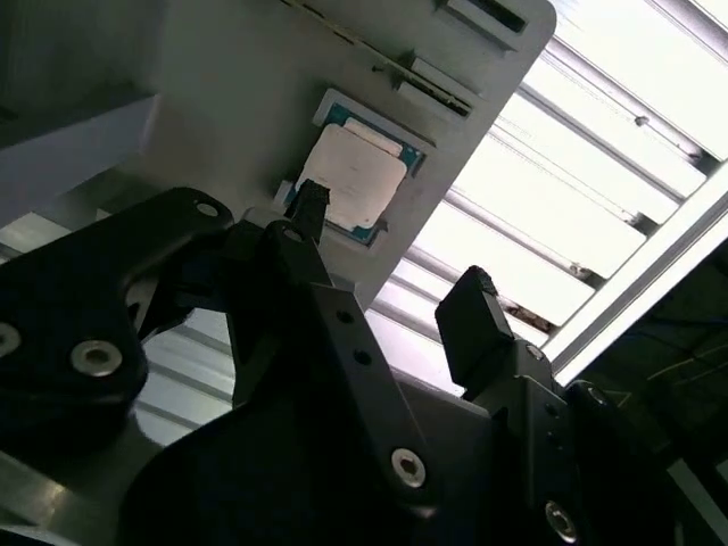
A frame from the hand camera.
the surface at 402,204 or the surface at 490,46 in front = surface at 490,46
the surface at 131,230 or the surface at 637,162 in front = surface at 131,230
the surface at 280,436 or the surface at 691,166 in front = surface at 280,436
